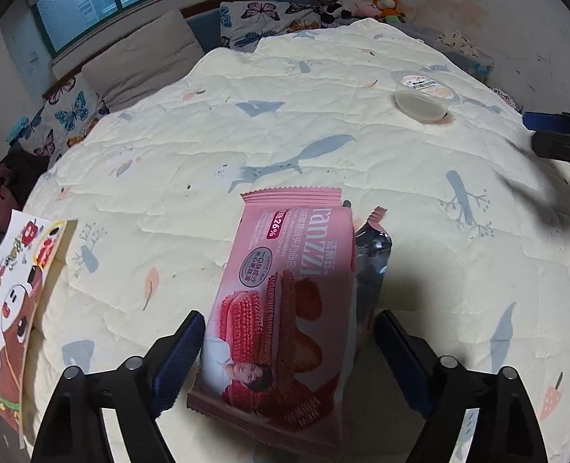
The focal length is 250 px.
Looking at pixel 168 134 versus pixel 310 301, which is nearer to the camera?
pixel 310 301

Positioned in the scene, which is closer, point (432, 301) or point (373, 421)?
point (373, 421)

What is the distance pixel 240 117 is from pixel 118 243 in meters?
0.156

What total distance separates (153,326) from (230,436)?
0.260 feet

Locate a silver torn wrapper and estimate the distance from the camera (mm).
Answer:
(372, 259), 121 mm

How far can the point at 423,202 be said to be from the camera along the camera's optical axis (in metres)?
0.144

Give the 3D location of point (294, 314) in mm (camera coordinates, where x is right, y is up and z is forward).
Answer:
(4, -33, 92)

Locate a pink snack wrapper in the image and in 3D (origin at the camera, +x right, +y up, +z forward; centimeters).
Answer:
(285, 315), at (0.0, -3.3, 9.3)

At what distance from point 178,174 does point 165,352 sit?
0.493 ft

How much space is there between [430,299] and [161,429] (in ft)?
0.555

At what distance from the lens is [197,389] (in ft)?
0.292

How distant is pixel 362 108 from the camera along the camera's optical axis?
0.205m

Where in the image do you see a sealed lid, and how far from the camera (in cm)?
[424, 95], 17.2 cm

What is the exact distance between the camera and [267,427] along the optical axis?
7.5 centimetres

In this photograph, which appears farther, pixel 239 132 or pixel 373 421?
pixel 239 132

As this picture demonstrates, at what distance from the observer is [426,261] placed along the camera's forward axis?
12.4 cm

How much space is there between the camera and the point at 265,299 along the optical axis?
0.326ft

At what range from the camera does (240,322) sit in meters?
0.098

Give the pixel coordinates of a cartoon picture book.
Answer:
(6,315)

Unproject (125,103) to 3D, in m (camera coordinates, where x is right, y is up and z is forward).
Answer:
(-0.826, 0.685, 0.942)

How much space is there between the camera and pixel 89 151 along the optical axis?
9.71 inches
